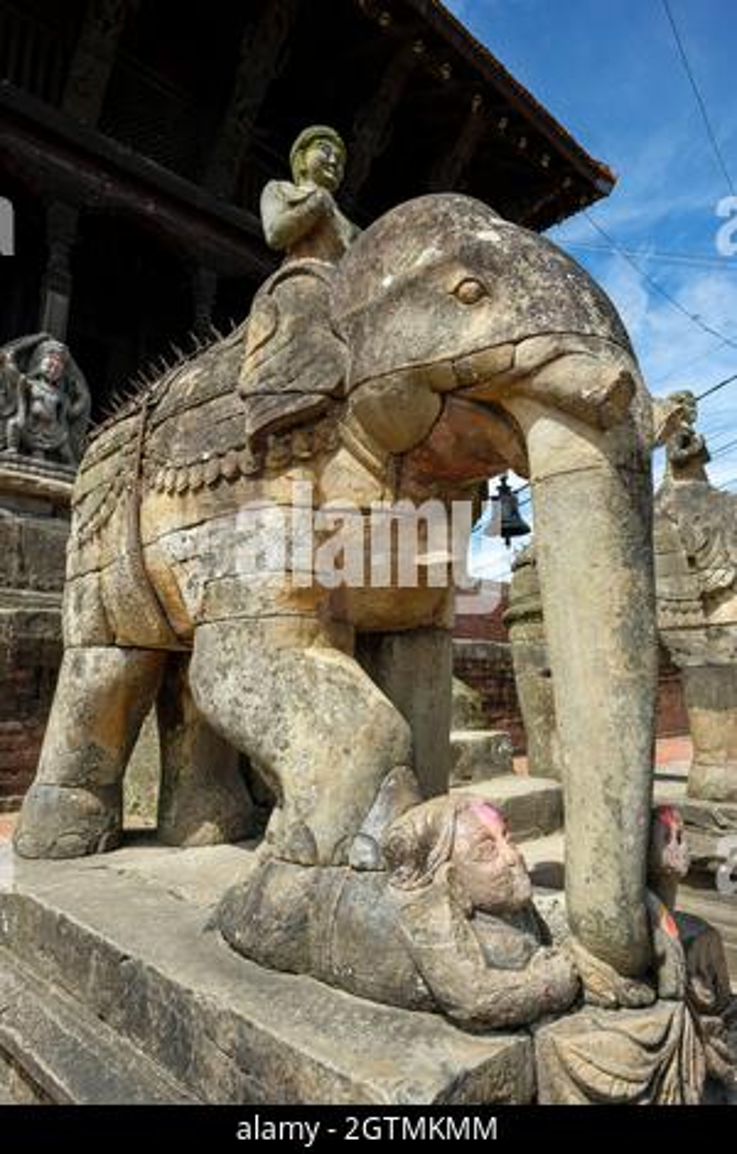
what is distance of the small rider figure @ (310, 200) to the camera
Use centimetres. Looks like 285.5 cm.
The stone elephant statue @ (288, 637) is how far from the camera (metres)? It's 2.501 m away.
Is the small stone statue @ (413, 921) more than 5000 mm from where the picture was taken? Nope
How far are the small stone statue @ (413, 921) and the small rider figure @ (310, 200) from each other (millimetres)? About 1980 mm.
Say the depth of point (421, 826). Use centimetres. It's 214.1 cm away.
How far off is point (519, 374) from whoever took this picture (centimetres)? Point (519, 374) sits about 225.1 cm away.
